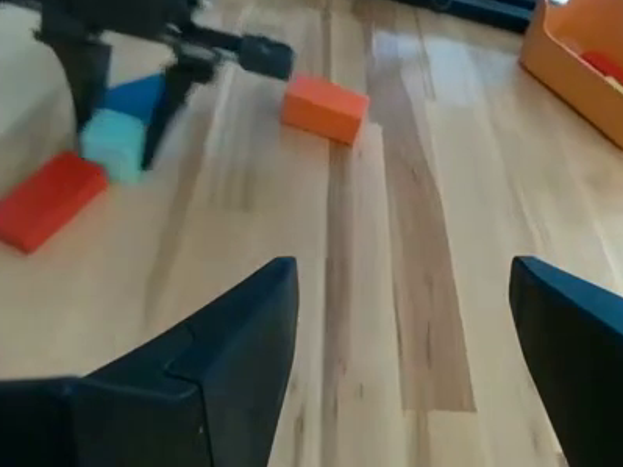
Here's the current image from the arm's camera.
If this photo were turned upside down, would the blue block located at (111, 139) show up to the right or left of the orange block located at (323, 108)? right
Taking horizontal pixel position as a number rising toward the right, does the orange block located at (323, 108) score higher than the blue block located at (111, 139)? yes
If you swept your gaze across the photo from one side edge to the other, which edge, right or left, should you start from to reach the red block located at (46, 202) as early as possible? left
